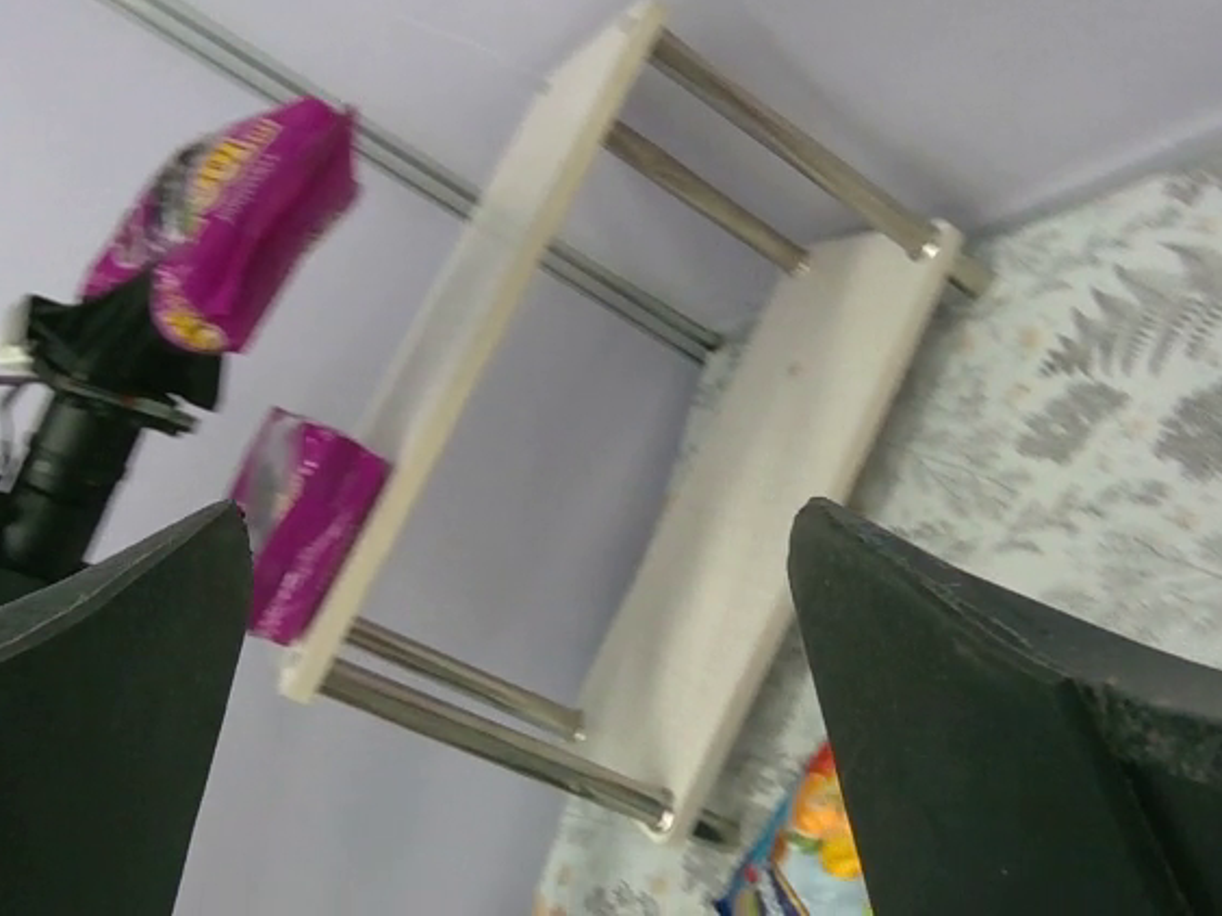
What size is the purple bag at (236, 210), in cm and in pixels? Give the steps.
Real size ≈ 13.9 cm
Edge pixels: (154, 322), (319, 100)
Size in the image = √((319 − 154)² + (322 − 100)²) = 277 px
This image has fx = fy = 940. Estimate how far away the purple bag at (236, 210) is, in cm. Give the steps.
Distance = focal length × real size / size in the image = 940 × 13.9 / 277 = 47.2 cm
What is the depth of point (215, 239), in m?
0.454
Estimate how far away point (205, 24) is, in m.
0.893
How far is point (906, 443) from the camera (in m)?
0.720
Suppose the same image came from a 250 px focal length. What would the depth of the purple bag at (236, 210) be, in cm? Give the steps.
Distance = focal length × real size / size in the image = 250 × 13.9 / 277 = 12.5 cm
